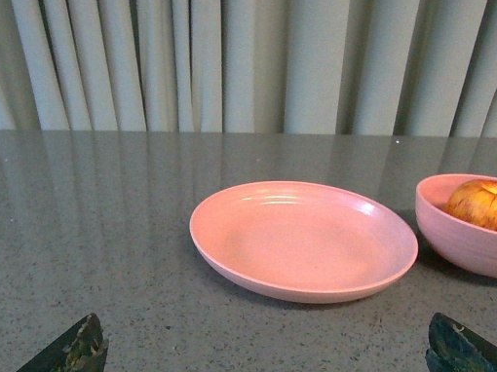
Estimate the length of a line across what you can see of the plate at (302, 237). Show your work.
True span ≈ 18.0 cm
Edge pixels: (189, 229), (417, 255)
Apparent span = √((417 − 189)² + (255 − 229)²) = 229 px
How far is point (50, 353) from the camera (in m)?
0.080
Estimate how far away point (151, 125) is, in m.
0.714
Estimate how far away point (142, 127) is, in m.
0.717
